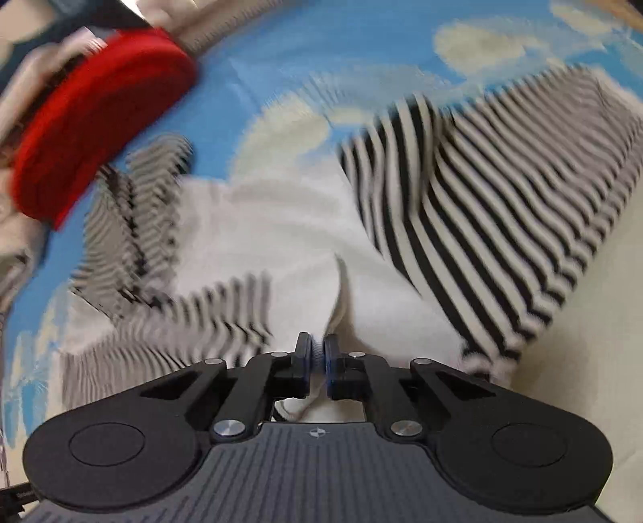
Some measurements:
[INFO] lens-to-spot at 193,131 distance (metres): 0.444
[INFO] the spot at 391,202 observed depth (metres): 0.202
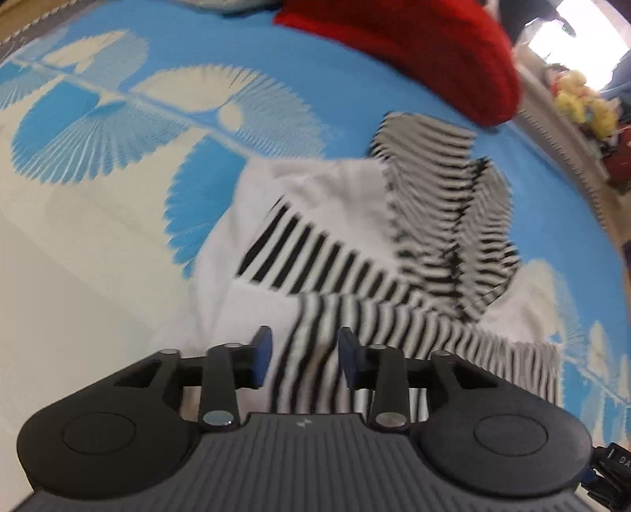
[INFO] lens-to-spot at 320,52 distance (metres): 0.446
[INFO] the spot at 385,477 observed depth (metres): 0.042
